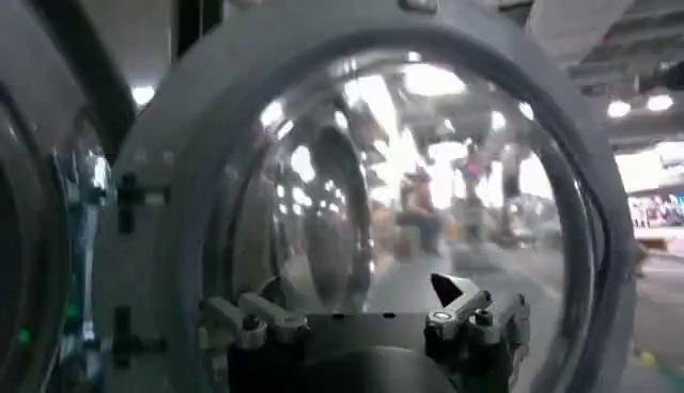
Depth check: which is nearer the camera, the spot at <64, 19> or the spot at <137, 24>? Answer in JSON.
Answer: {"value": "spot at <64, 19>"}
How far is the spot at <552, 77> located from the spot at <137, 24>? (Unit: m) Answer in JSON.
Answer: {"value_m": 0.379}
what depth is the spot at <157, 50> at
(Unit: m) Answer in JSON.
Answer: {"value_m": 0.347}
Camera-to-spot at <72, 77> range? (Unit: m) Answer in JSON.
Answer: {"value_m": 0.273}
